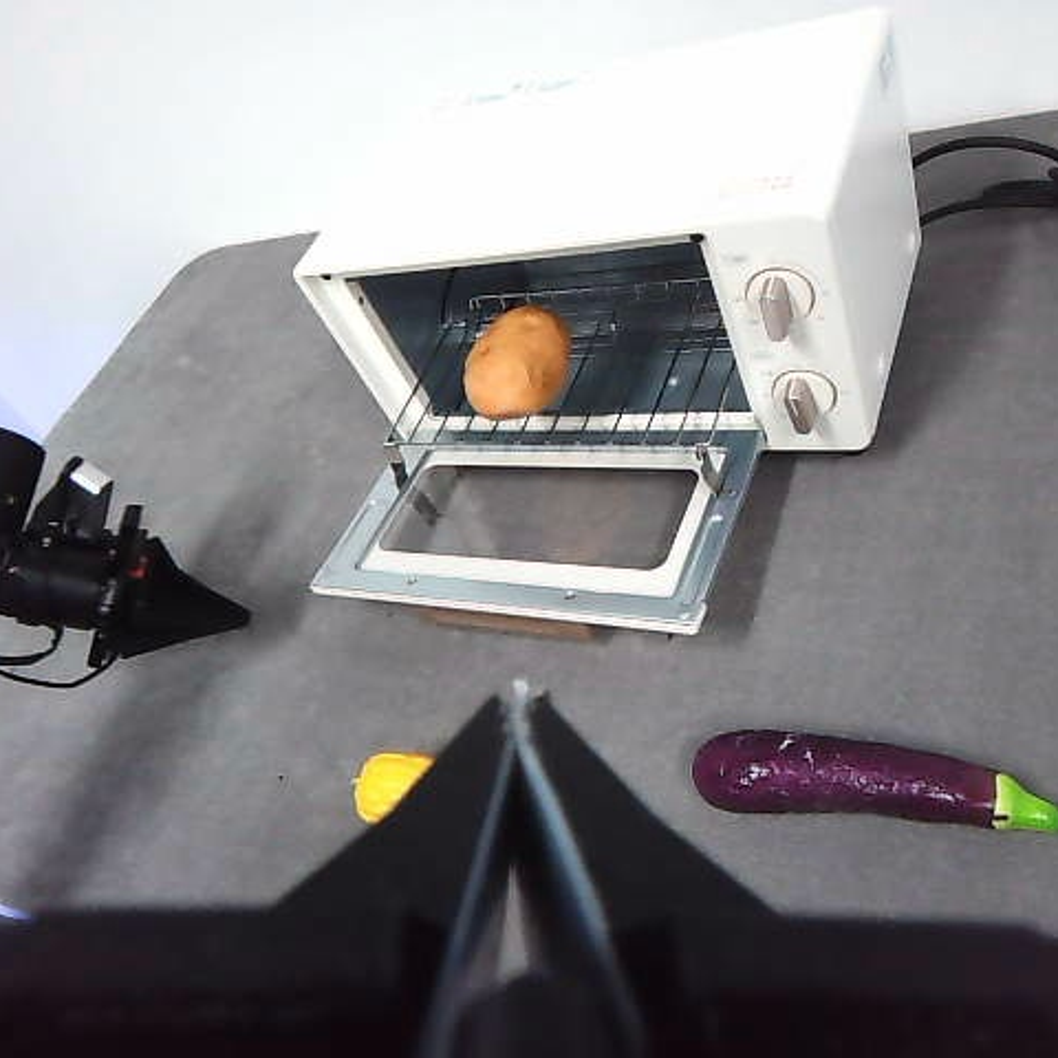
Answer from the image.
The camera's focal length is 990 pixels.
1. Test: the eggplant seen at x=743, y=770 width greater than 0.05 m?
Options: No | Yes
No
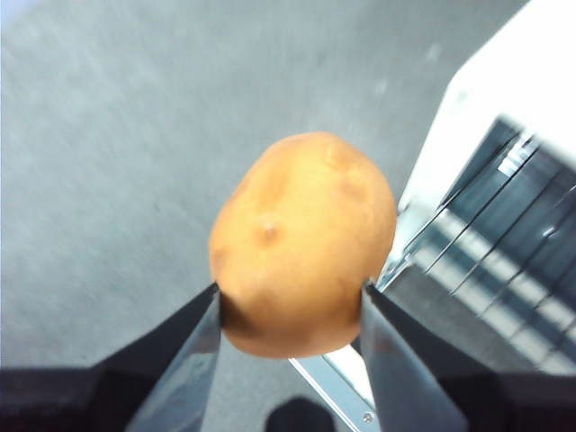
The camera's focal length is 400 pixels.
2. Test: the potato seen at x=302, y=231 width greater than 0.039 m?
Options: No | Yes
Yes
